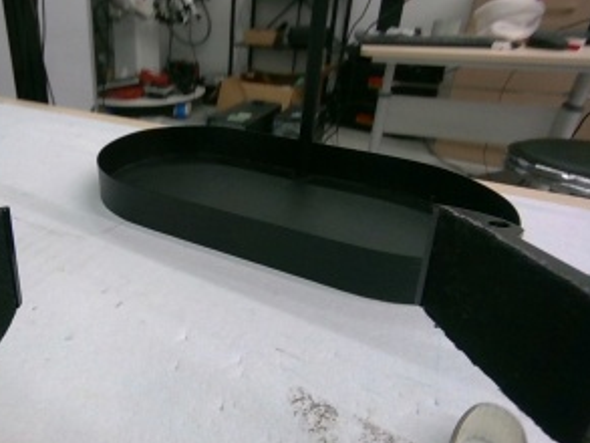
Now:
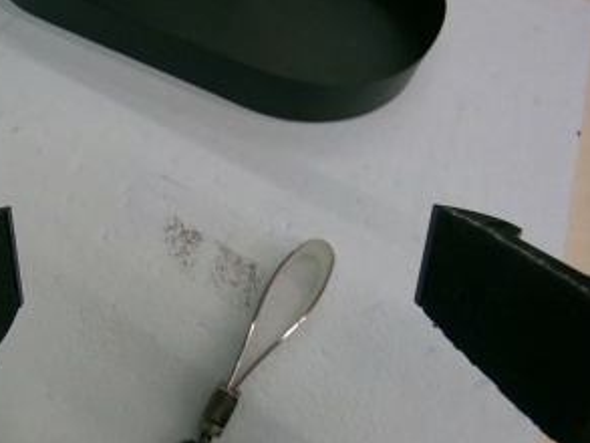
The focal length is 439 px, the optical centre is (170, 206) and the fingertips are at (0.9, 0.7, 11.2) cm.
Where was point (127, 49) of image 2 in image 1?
[222, 246]
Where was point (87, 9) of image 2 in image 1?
[188, 209]
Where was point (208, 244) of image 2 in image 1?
[346, 420]
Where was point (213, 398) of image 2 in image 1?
out of view
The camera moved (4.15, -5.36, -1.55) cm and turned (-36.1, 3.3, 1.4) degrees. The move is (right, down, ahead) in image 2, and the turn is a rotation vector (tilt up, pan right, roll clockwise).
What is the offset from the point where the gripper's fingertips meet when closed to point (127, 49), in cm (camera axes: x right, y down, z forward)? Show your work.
Match in image 1: (222, 246)
Lens distortion: small
Corrected for the turn = (222, 246) rotated by (36.1, -3.3, -1.4) degrees = (199, -57)
Disparity in y = -57 − 49 = -106 px
Pixels from centre = -57 − 206 = -263 px
Depth = (focal length × move down − pixels from centre × move ahead) / disparity = (439 × (-5.36) − (-263) × (-1.55)) / (-106) = (-2353.04 − 407.65) / (-106) = -2760.69 / (-106) = 26.0 cm
Right of the camera = (x − centre x) × depth / focal length = (127 − 170) × 26.0 / 439 = -2.5 cm
Down from the camera = (y − centre y) × depth / focal length = (49 − 206) × 26.0 / 439 = -9.3 cm
From the fingertips = (right, down, depth) − fingertips = (-2.5, -9.3, 26.0) − (0.9, 0.7, 11.2) = (-3.4, -10.0, 14.8) cm
Would closing now pinch that exact spot? no
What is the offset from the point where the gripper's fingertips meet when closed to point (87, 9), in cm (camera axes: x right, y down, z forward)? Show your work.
Match in image 1: (188, 209)
Lens distortion: small
Corrected for the turn = (188, 209) rotated by (36.1, -3.3, -1.4) degrees = (159, -110)
Disparity in y = -110 − 9 = -119 px
Pixels from centre = -110 − 206 = -316 px
Depth = (focal length × move down − pixels from centre × move ahead) / disparity = (439 × (-5.36) − (-316) × (-1.55)) / (-119) = (-2353.04 − 489.8) / (-119) = -2842.84 / (-119) = 23.9 cm
Right of the camera = (x − centre x) × depth / focal length = (87 − 170) × 23.9 / 439 = -4.5 cm
Down from the camera = (y − centre y) × depth / focal length = (9 − 206) × 23.9 / 439 = -10.7 cm
From the fingertips = (right, down, depth) − fingertips = (-4.5, -10.7, 23.9) − (0.9, 0.7, 11.2) = (-5.4, -11.4, 12.7) cm
Would closing now pinch that exact spot? no
